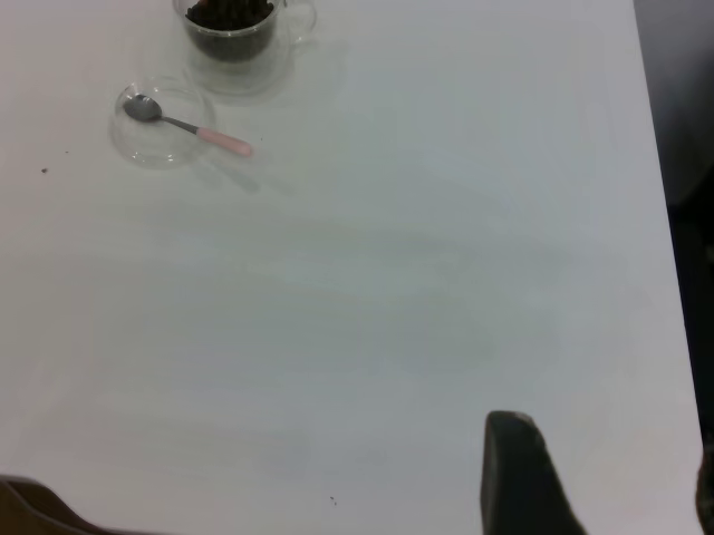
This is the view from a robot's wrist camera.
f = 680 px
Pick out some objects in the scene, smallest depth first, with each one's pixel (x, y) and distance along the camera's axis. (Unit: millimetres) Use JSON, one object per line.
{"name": "small clear glass bowl", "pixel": [154, 144], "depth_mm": 567}
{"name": "spoon with pink handle", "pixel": [138, 107], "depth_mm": 578}
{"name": "clear glass cup", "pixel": [248, 60], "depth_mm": 588}

